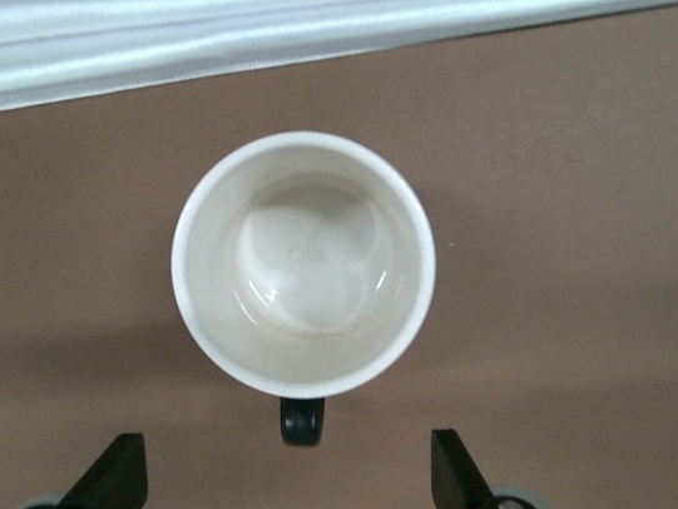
The true width of the cup near (303, 265) is 11.0 centimeters.
The cup near (303, 265) lies at roughly 24.3 centimeters from the camera.
